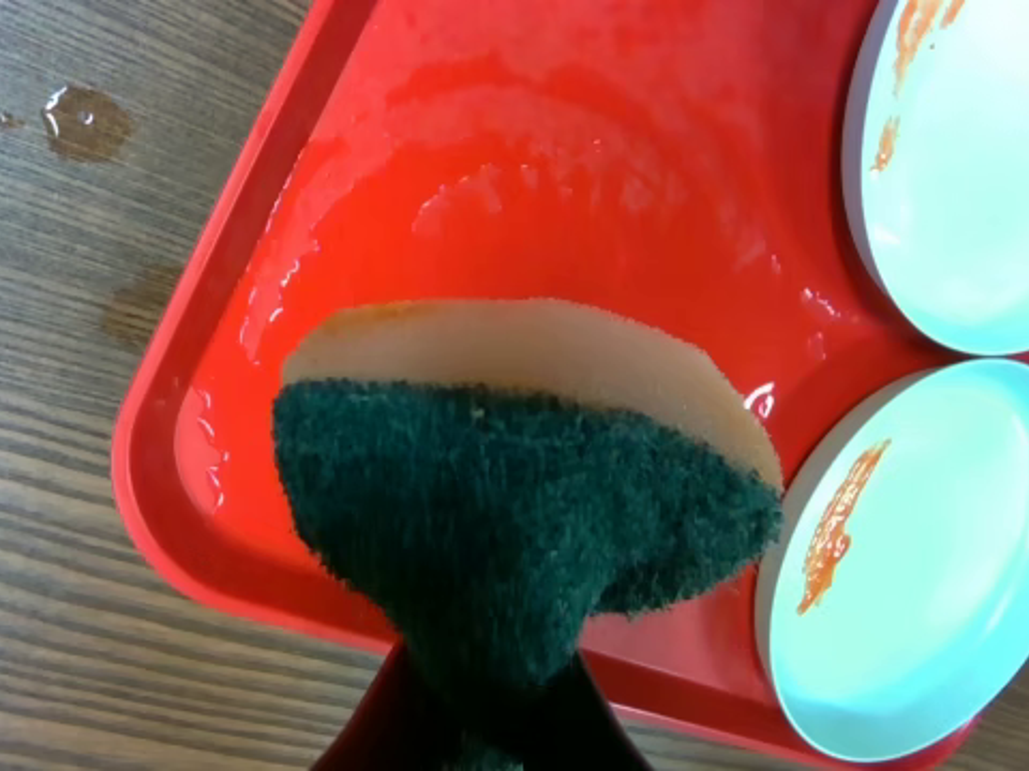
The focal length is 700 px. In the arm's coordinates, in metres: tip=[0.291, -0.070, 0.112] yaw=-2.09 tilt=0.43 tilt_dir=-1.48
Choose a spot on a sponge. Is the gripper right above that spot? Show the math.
Sponge: pixel (522, 493)
Where the gripper would land: (341, 415)
Gap right in the picture: about -0.004 m
Gap up in the picture: about 0.029 m (measured parallel to the ground, though from here the point appears below the landing spot)
Picture right, in the arm's axes = (cos(yaw), sin(yaw)) = (cos(-2.09), sin(-2.09)) = (-0.496, -0.868)
Picture up, in the arm's axes = (-sin(yaw), cos(yaw)) = (0.868, -0.496)
Move = gap right * picture right + gap up * picture up = -0.004 * (-0.496, -0.868) + 0.029 * (0.868, -0.496) = (0.027, -0.011) m
Goal = tip + move = (0.291, -0.070) + (0.027, -0.011) = (0.318, -0.081) m
Length of the move = sqrt(0.027^2 + (-0.011)^2) = 0.029 m
Lined up (within 0.02 m)? 0.029 >= 0.02, so no
